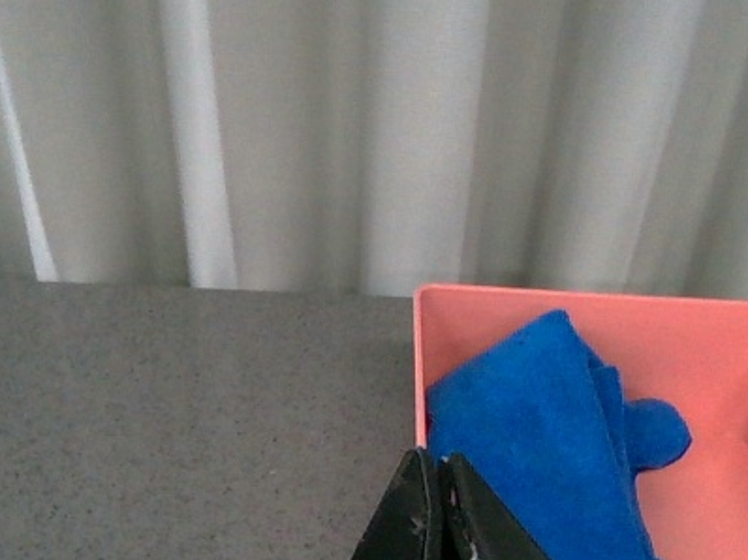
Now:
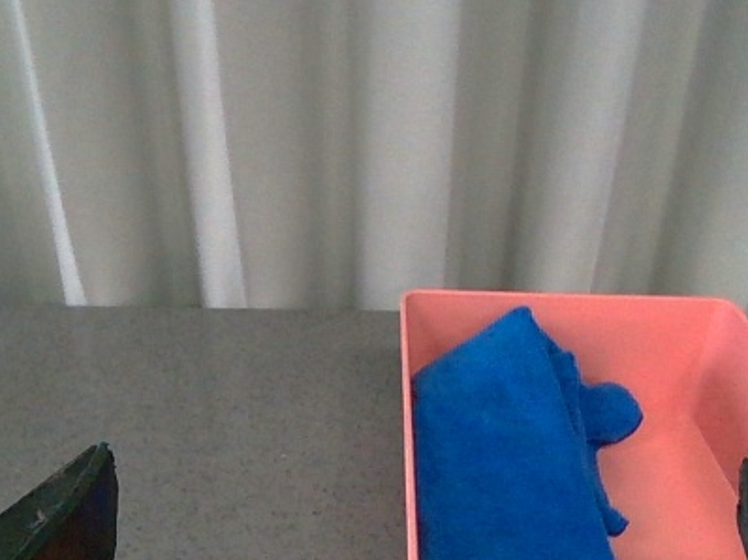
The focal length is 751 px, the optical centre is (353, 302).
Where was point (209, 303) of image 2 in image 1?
[196, 282]
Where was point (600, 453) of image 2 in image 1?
[640, 482]
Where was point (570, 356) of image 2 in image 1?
[613, 370]
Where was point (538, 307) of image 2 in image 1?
[575, 309]
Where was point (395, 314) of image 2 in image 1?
[406, 305]
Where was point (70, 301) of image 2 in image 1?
[39, 276]
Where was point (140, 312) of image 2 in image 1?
[117, 292]
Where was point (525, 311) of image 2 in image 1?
[561, 315]
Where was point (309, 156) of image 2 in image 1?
[311, 121]
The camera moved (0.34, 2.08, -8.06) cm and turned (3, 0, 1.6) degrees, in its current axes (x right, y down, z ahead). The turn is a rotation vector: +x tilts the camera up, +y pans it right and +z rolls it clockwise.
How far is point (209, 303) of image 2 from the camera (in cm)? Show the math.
Match in image 1: (196, 282)
Lens distortion: small
Without the rotation = (196, 282) rotated by (-3, 0, -1.6) degrees = (196, 326)
Shift in y = 326 - 303 = 23 px
Pixels from centre = 326 - 302 = 24 px
Depth = (focal length * move down - pixels from centre * move ahead) / shift = (751 * 2.08 - 24 * (-8.06)) / 23 = (1562.08 - (-193.44)) / 23 = 1755.52 / 23 = 76.3 cm
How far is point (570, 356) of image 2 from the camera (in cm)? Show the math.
Match in image 1: (613, 370)
Lens distortion: small
Without the rotation = (613, 370) rotated by (-3, 0, -1.6) degrees = (617, 403)
Shift in x = 617 - 570 = 47 px
Pixels from centre = 617 - 353 = 264 px
Depth = (focal length * move right - pixels from centre * move ahead) / shift = (751 * 0.34 - 264 * (-8.06)) / 47 = (255.34 - (-2127.84)) / 47 = 2383.18 / 47 = 50.7 cm
